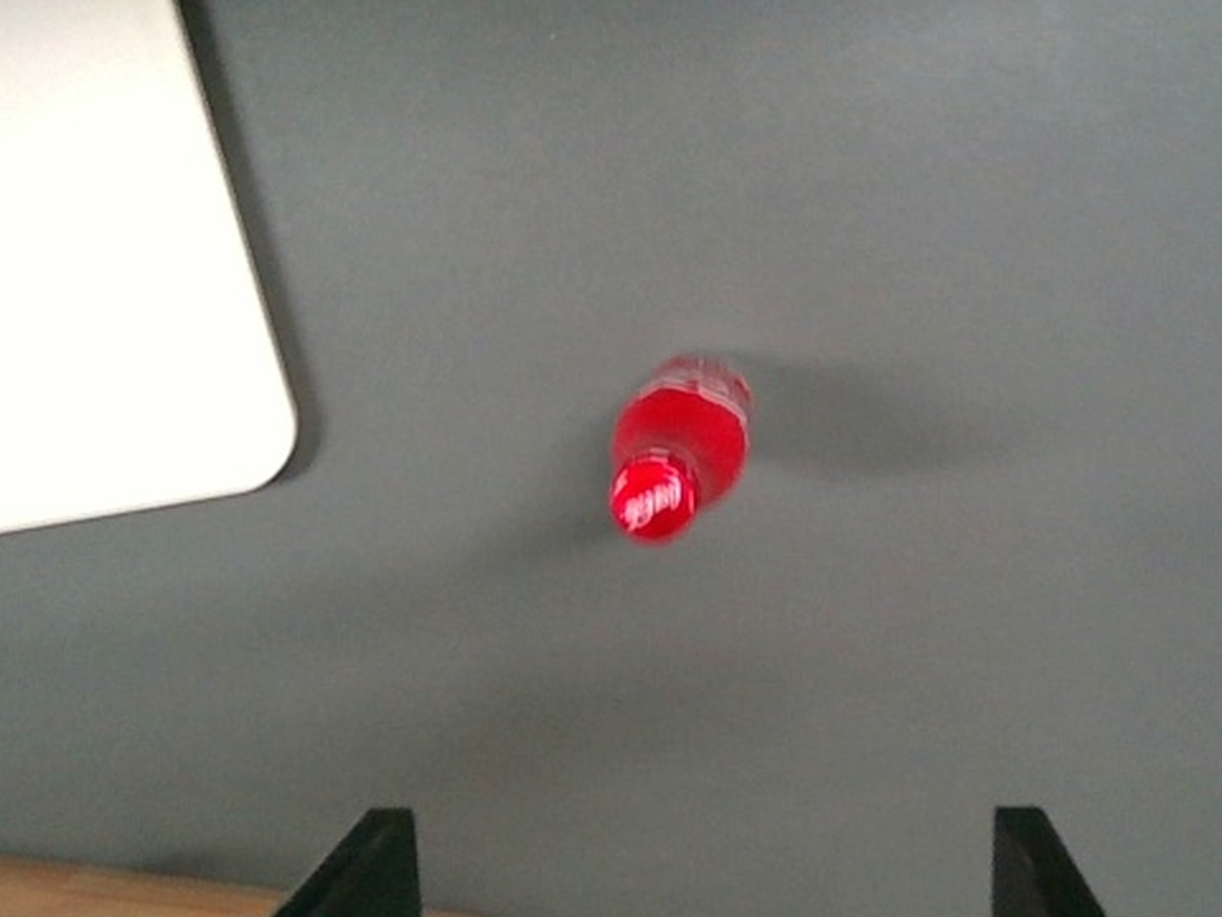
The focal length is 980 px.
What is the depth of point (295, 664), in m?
0.507
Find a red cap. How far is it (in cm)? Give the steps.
Location: (656, 488)
Edges: (654, 453), (654, 542)
Size in pixels = 542 - 453 = 89 px
Actual size ≈ 2.8 cm
Depth = focal length * actual size / size in pixels = 980 * 2.8 / 89 = 30.8 cm
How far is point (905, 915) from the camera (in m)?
0.546
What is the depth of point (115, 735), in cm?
51.6
